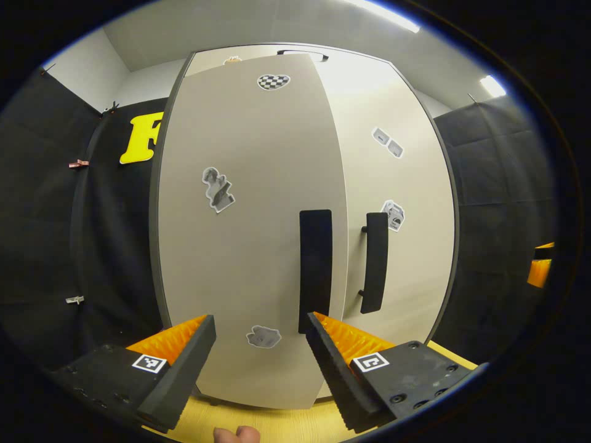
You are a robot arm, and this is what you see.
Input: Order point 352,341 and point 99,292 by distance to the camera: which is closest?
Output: point 352,341
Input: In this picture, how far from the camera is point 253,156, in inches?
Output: 8.8
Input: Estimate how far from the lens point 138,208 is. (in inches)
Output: 24.7
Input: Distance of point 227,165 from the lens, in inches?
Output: 8.8
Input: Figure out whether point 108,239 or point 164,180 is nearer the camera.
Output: point 164,180
